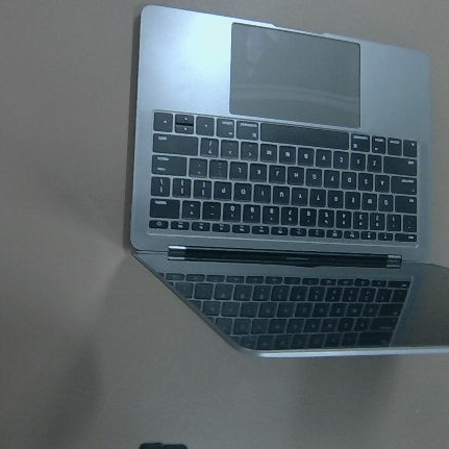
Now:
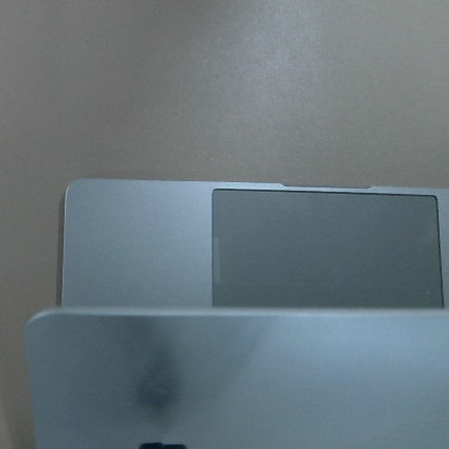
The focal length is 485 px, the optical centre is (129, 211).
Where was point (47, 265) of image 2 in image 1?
[126, 62]
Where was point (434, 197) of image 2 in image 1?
[358, 44]
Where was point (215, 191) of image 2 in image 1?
[233, 24]
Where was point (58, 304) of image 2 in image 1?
[133, 88]
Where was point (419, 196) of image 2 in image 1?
[350, 43]
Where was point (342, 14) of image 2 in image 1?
out of view
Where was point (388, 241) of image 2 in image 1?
[332, 67]
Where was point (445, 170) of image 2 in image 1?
[365, 31]
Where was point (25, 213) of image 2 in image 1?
[111, 26]
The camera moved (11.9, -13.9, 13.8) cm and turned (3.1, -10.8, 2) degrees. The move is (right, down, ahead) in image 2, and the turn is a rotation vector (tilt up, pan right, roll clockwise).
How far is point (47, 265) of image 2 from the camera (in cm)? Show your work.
In image 1: (126, 62)
Lens distortion: small
Corrected for the turn = (126, 62) rotated by (-3.1, 10.8, -2) degrees = (213, 87)
Parallax in y = 87 − 265 = -178 px
Pixels from centre = 87 − 211 = -124 px
Depth = (focal length × move down − pixels from centre × move ahead) / parallax = (485 × (-13.9) − (-124) × 13.8) / (-178) = (-6741.5 − (-1711.2)) / (-178) = -5030.3 / (-178) = 28.3 cm
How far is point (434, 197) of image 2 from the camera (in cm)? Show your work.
In image 1: (358, 44)
Lens distortion: small
Corrected for the turn = (358, 44) rotated by (-3.1, 10.8, -2) degrees = (470, 45)
Parallax in y = 45 − 197 = -152 px
Pixels from centre = 45 − 211 = -166 px
Depth = (focal length × move down − pixels from centre × move ahead) / parallax = (485 × (-13.9) − (-166) × 13.8) / (-152) = (-6741.5 − (-2290.8)) / (-152) = -4450.7 / (-152) = 29.3 cm
